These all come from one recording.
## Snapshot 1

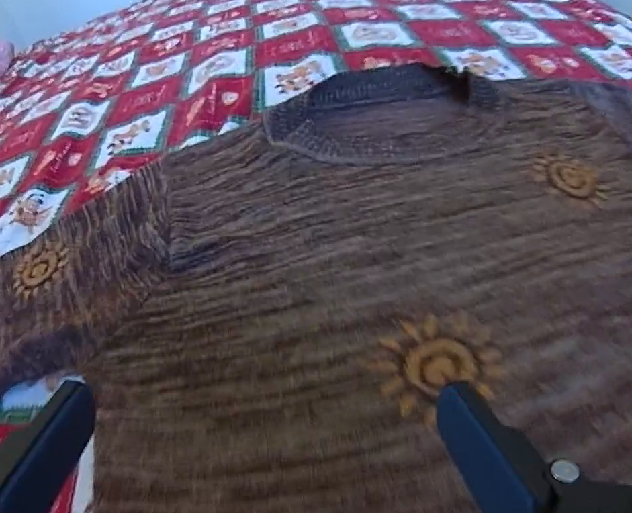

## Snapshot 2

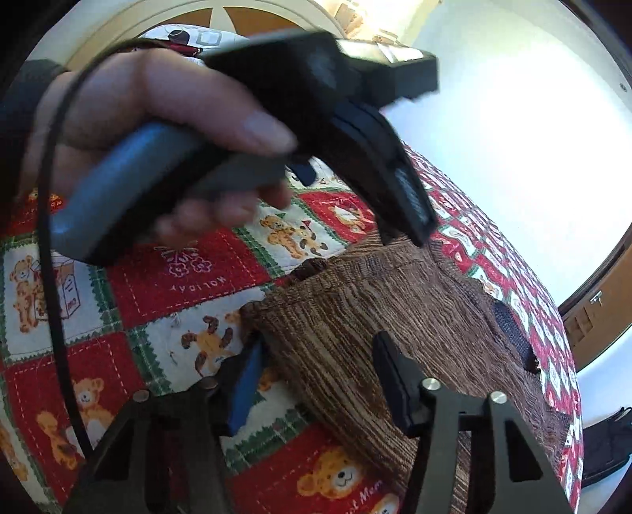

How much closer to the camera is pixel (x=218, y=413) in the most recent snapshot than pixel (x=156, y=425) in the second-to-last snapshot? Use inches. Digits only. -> 4.0
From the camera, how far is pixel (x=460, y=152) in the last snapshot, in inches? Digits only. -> 65.7
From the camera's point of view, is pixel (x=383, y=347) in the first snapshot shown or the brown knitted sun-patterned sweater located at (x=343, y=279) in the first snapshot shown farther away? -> brown knitted sun-patterned sweater located at (x=343, y=279) in the first snapshot shown
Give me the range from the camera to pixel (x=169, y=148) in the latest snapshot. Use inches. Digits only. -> 2.5
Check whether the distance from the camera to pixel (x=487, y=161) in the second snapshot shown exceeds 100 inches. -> nope
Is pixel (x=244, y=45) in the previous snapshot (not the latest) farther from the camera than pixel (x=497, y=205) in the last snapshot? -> nope
